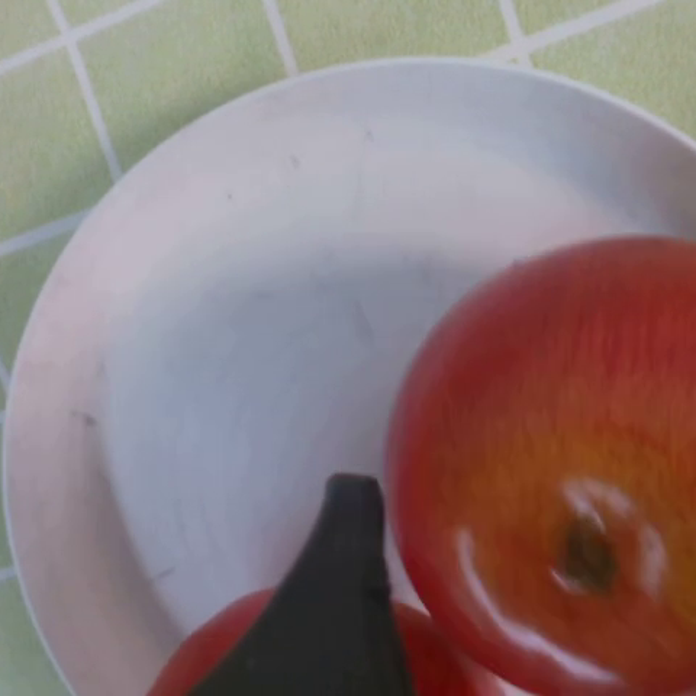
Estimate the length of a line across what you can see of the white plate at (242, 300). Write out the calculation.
Physical size ≈ 16.1 cm
Opposite edges: (7, 513), (629, 107)
Size in pixels = √((629 − 7)² + (513 − 107)²) = 743 px
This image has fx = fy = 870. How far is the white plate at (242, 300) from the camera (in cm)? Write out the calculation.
Depth = focal length × physical size ÷ size in pixels = 870 × 16.1 ÷ 743 = 18.9 cm
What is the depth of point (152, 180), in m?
0.194
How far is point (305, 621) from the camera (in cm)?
7.7
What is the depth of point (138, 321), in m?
0.212
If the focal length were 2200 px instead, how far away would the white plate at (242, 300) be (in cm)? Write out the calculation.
Depth = focal length × physical size ÷ size in pixels = 2200 × 16.1 ÷ 743 = 47.7 cm
